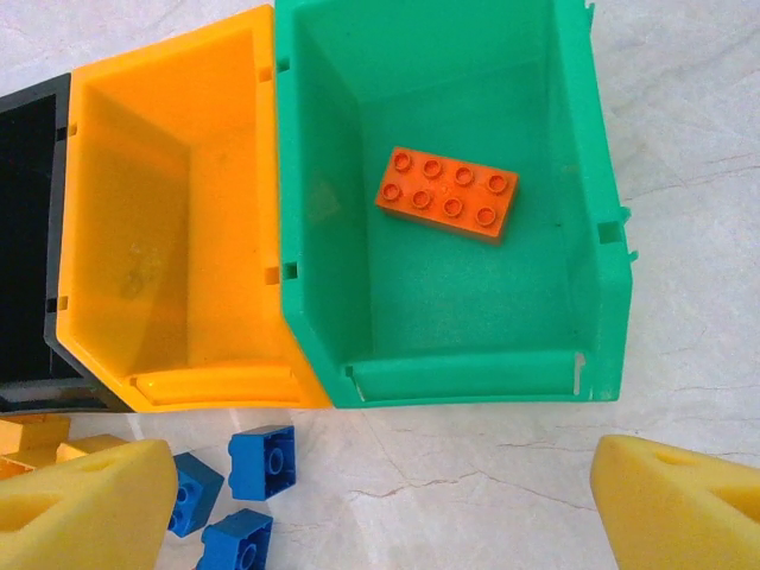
Suppose the yellow-orange bin at pixel (x=154, y=238) and a cup placed at the exact middle of the image trade positions. Which way does the cup travel, right or left?
Answer: Left.
Suppose you stand behind the camera facing the same way. Which shoulder, left or right, is the yellow-orange bin at pixel (x=154, y=238) closer to?
Answer: Left.
